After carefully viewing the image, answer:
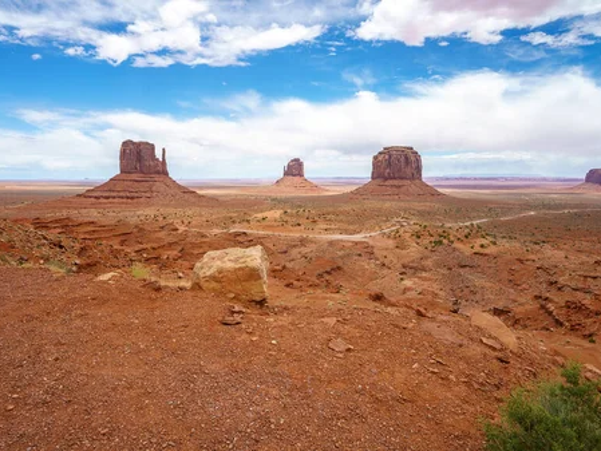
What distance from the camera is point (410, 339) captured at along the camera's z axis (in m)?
7.63

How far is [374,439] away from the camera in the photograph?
15.6 ft

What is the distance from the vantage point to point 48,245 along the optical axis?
1670 cm

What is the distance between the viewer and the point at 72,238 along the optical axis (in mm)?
20744

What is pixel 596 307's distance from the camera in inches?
675

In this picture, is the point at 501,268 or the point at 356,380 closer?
the point at 356,380

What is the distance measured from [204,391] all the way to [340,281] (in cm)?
1734

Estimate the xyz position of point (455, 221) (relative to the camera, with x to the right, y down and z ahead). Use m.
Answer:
(19.13, -0.47, 50.61)

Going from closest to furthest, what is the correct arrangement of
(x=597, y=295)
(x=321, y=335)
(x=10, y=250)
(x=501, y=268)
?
(x=321, y=335) → (x=10, y=250) → (x=597, y=295) → (x=501, y=268)

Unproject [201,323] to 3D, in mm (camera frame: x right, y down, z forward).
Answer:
(-1836, 1804, 7094)

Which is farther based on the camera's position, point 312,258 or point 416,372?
point 312,258

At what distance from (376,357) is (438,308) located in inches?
383

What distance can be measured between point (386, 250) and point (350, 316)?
21.1 metres

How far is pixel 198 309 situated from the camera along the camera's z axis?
7.65 metres

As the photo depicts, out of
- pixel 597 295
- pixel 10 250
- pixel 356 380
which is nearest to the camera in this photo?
pixel 356 380

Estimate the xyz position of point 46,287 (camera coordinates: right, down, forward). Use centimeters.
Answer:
(-567, 138, 829)

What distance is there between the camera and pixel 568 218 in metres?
56.0

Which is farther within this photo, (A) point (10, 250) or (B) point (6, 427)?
(A) point (10, 250)

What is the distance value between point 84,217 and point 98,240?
24.8 metres

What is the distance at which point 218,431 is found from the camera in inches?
175

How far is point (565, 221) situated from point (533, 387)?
178 feet

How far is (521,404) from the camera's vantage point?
473 centimetres

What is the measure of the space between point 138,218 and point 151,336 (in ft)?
139
